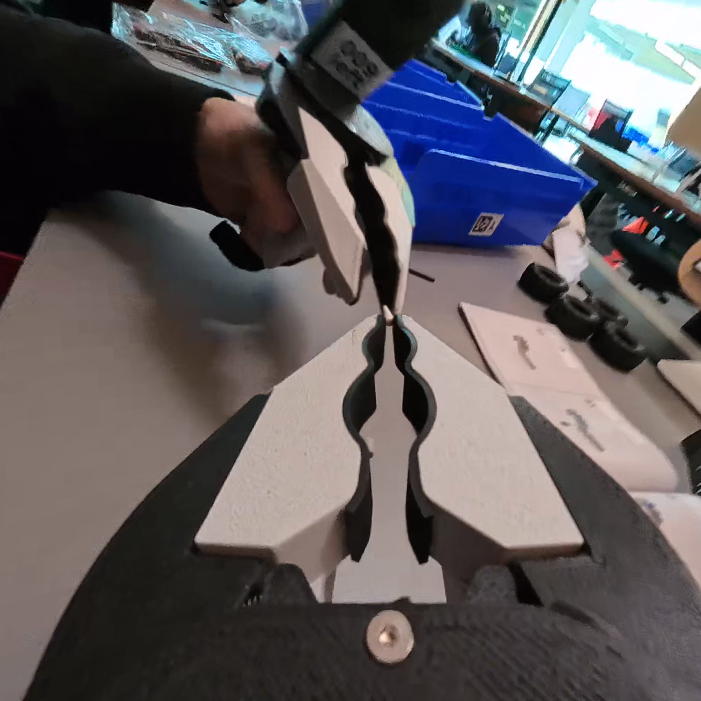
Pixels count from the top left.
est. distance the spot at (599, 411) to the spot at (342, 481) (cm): 32.9
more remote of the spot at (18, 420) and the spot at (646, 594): spot at (18, 420)
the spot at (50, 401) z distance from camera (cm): 19.6
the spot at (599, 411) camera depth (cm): 32.2
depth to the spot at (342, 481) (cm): 7.4
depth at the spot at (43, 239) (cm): 26.8
